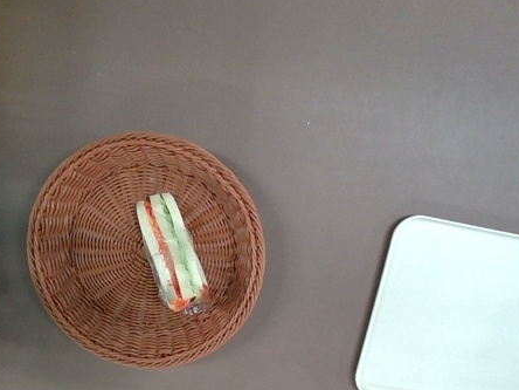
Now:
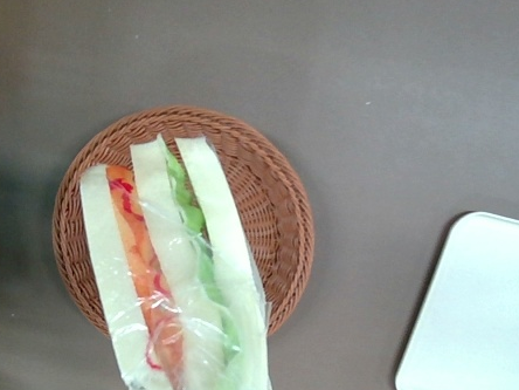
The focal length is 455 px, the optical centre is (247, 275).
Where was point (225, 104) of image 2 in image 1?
[180, 130]
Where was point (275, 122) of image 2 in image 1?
[226, 143]
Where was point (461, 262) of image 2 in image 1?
[406, 263]
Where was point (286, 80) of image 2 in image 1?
[234, 105]
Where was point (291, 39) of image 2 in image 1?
[236, 70]
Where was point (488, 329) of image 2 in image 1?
[437, 325]
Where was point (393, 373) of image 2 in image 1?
[352, 371]
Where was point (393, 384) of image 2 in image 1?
[353, 382]
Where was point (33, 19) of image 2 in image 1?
[6, 63]
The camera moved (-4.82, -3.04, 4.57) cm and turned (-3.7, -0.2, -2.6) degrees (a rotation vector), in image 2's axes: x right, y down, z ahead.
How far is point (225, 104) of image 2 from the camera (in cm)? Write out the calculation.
Same point in image 1: (180, 130)
Lens distortion: small
Corrected for the turn = (180, 130) rotated by (3.7, 0.2, 2.6) degrees = (188, 94)
Parallax in x = 188 - 225 = -37 px
Pixels from centre = 188 - 247 = -59 px
Depth = (focal length * move right - pixels from centre * move ahead) / parallax = (455 * (-4.82) - (-59) * 4.57) / (-37) = (-2193.1 - (-269.63)) / (-37) = -1923.47 / (-37) = 52.0 cm
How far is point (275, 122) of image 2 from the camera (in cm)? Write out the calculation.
Same point in image 1: (226, 143)
Lens distortion: small
Corrected for the turn = (226, 143) rotated by (3.7, 0.2, 2.6) degrees = (234, 110)
Parallax in x = 234 - 275 = -41 px
Pixels from centre = 234 - 247 = -13 px
Depth = (focal length * move right - pixels from centre * move ahead) / parallax = (455 * (-4.82) - (-13) * 4.57) / (-41) = (-2193.1 - (-59.41)) / (-41) = -2133.69 / (-41) = 52.0 cm
